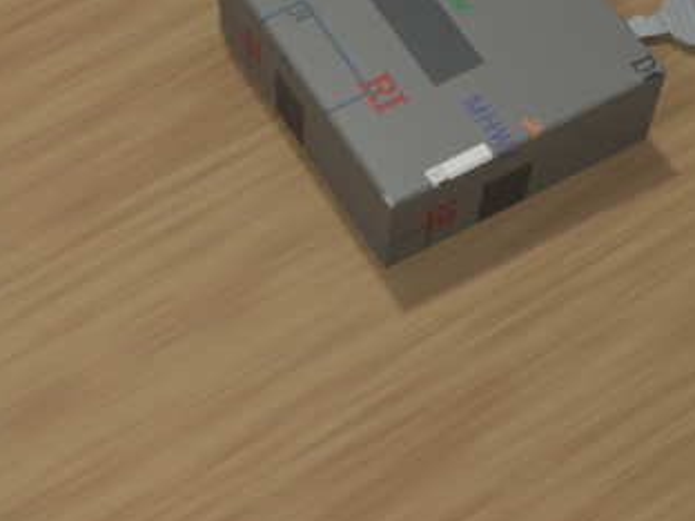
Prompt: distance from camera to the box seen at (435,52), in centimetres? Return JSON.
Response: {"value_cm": 42.6}

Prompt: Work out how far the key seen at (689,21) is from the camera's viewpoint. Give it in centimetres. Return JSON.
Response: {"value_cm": 46.3}

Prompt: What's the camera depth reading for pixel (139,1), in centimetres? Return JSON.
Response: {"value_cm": 46.7}

